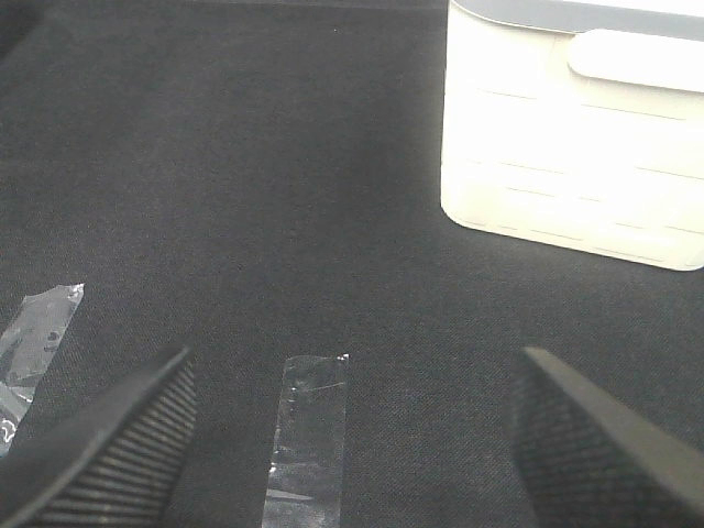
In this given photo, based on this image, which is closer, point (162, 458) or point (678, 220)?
point (162, 458)

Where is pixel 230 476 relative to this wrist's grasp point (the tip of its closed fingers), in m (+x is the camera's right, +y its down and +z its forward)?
(-0.075, 0.112, 0.221)

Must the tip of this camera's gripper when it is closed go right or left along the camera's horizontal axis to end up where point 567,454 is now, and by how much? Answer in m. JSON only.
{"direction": "right", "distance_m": 0.036}

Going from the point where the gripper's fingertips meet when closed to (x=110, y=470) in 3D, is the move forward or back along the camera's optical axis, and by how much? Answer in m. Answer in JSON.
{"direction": "back", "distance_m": 0.039}

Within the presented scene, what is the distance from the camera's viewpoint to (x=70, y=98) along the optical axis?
0.583m

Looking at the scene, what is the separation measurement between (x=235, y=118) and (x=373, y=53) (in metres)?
0.180

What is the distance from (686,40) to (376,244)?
0.821ft

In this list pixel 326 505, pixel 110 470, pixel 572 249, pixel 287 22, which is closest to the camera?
pixel 110 470

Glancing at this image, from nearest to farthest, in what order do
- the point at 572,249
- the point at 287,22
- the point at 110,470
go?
the point at 110,470, the point at 572,249, the point at 287,22

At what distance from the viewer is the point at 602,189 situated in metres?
0.384

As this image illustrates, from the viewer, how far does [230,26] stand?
666 mm

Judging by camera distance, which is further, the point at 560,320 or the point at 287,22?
the point at 287,22

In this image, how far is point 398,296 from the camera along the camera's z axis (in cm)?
42.2

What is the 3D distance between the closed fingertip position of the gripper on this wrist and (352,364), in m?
0.272

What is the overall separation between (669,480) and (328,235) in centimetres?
39.6

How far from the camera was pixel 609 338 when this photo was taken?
0.396 meters

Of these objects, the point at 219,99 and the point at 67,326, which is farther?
the point at 219,99

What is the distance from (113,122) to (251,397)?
1.111ft

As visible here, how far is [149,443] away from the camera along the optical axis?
9.5 cm

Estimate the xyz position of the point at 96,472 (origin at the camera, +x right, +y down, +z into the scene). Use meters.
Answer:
(-0.035, 0.031, 0.077)

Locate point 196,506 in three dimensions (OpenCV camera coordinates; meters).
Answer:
(-0.093, 0.156, 0.332)

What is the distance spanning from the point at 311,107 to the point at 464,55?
0.832ft

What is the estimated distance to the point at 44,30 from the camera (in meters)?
0.669

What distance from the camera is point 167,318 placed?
41.4 centimetres

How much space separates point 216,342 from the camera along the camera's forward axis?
0.400 meters

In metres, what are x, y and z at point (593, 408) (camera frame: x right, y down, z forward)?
(0.039, 0.027, 0.091)

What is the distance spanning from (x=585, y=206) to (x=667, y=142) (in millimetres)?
75
